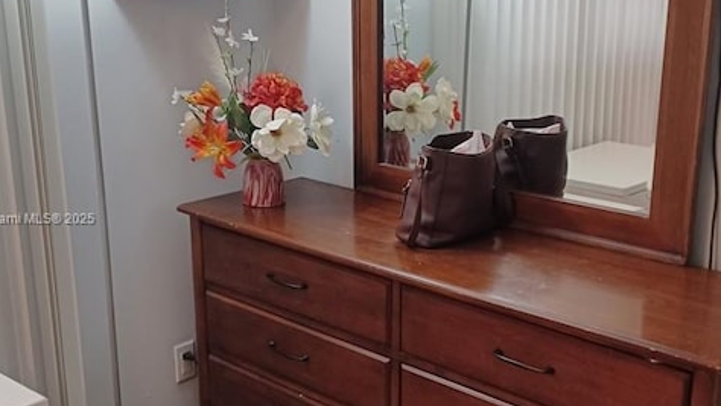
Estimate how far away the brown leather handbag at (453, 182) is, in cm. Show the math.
Edge pixels: (449, 132), (448, 247)
Real size: about 26.3 cm
Size in pixels = sqrt((449 - 448)^2 + (247 - 132)^2) = 115 px
Focal length: about 930 px
Distance = focal length * real size / size in pixels = 930 * 26.3 / 115 = 212.7 cm
